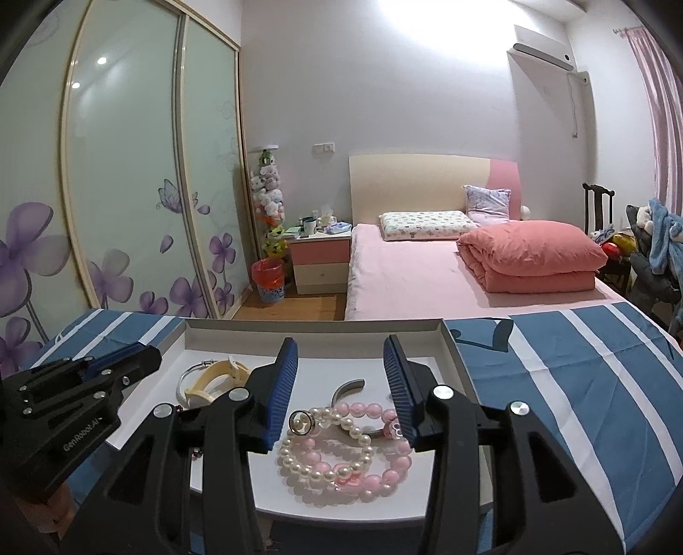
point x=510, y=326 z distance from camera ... 0.29 m
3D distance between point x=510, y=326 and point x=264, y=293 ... 1.78 m
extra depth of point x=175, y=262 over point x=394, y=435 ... 1.04 m
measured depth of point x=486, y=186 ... 1.78 m
